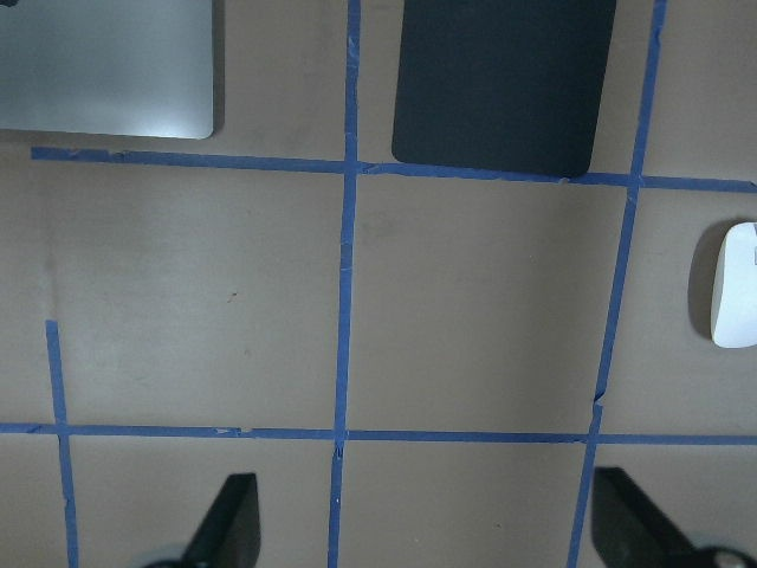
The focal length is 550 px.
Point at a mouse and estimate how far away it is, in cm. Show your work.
Location: (736, 285)
Edge pixels: (733, 225), (733, 348)
Span in the image = 348 − 225 = 123 px
Real span ≈ 11.1 cm
Depth = focal length × real span ÷ span in the image = 550 × 11.1 ÷ 123 = 49.6 cm
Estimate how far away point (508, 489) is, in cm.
52.9
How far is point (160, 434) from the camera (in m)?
0.49
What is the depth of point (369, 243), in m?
0.46
